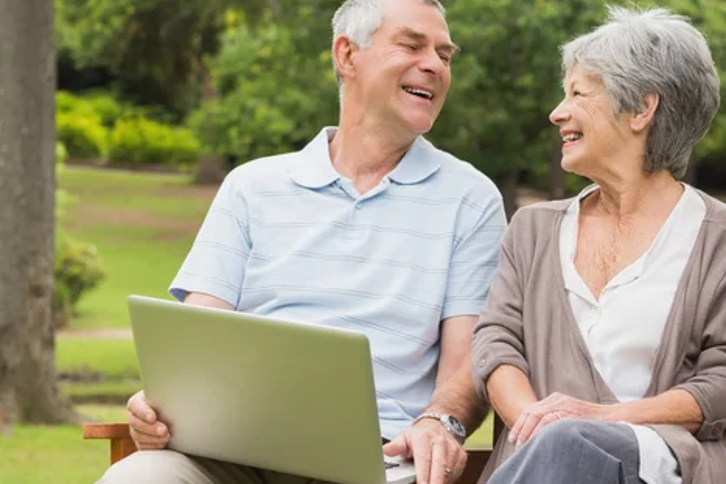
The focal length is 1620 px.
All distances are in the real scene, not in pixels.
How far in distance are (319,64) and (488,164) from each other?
2307mm

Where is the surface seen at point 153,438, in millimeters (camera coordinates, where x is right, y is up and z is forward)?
(-448, -418, 3458)

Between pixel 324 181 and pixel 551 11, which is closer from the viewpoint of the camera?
pixel 324 181

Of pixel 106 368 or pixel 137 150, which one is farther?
pixel 137 150

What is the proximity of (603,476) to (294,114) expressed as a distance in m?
15.7

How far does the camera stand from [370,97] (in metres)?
3.83

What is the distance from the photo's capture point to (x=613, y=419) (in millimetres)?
3186

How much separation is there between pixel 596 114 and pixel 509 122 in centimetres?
1433

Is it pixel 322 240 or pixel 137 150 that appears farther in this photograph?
pixel 137 150

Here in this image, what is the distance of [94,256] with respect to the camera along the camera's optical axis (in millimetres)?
20343

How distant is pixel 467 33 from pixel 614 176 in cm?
1340

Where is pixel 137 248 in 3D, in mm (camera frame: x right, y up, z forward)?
(-3821, -106, 27521)

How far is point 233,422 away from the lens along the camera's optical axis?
330cm

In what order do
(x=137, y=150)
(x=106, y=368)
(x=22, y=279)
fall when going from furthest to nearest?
(x=137, y=150) → (x=106, y=368) → (x=22, y=279)

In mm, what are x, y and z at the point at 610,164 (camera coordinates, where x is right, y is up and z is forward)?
(529, 166, 3464)

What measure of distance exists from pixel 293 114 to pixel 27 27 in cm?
853

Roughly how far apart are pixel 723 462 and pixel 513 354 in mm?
487

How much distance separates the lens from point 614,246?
11.4 feet

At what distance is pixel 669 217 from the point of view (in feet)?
11.3

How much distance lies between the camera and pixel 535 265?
11.4 feet

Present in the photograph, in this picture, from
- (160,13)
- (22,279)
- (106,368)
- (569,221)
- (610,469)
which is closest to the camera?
(610,469)

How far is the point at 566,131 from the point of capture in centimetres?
347

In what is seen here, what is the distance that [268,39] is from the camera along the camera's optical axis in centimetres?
1994
